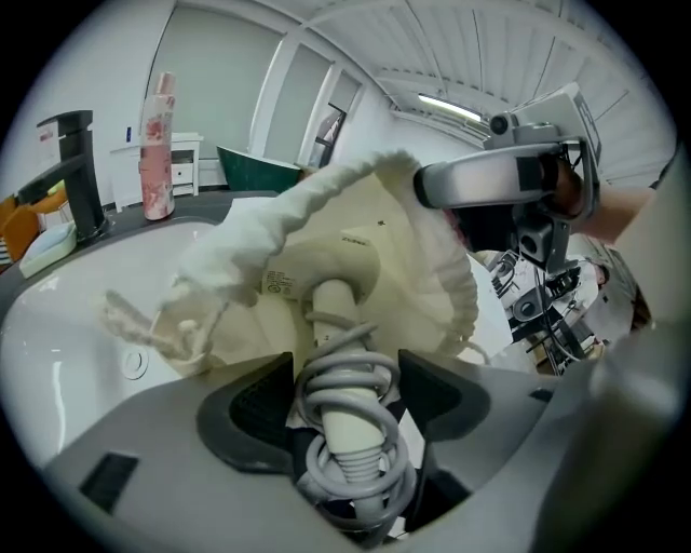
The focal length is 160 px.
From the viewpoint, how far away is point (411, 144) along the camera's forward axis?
3250 mm

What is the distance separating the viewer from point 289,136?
7.251 ft

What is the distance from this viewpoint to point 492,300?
1014 mm

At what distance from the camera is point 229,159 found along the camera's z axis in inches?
54.96

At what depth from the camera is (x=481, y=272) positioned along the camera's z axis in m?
1.46

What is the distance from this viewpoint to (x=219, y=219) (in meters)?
0.22

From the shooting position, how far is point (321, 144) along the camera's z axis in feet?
9.47

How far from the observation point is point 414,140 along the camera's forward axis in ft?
10.44
